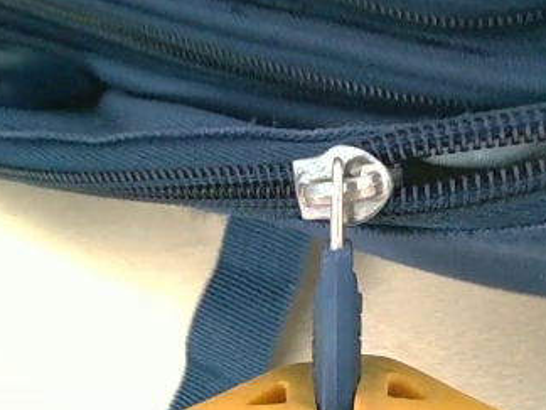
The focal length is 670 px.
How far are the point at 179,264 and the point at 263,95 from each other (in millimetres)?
78

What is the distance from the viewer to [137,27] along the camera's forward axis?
0.485 ft

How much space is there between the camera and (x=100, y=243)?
21.4 centimetres

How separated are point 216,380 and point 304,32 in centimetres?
9.6

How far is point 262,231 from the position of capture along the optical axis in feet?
0.617

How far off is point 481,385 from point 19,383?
13.2 centimetres

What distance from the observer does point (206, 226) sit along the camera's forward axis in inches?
8.01

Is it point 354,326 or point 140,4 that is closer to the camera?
point 354,326

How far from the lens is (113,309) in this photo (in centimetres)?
20.4

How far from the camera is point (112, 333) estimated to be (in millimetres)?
201

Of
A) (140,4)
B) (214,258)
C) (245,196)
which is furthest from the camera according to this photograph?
(214,258)

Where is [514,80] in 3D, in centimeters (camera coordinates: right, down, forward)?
(4.3, -2.2, 11.4)

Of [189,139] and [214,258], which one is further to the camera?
[214,258]

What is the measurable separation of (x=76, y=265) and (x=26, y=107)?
0.080m

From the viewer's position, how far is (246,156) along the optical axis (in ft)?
0.326

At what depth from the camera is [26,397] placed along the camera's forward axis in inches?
7.98

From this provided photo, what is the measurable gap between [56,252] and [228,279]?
2.47 inches

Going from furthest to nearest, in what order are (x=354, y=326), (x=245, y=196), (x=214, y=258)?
1. (x=214, y=258)
2. (x=245, y=196)
3. (x=354, y=326)

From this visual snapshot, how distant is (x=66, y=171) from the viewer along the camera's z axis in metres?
0.122

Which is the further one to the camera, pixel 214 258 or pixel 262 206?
pixel 214 258

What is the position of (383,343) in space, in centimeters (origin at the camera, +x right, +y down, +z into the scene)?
(2.9, 3.6, 17.4)

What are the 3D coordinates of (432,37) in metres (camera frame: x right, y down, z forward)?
(0.030, -0.031, 0.120)
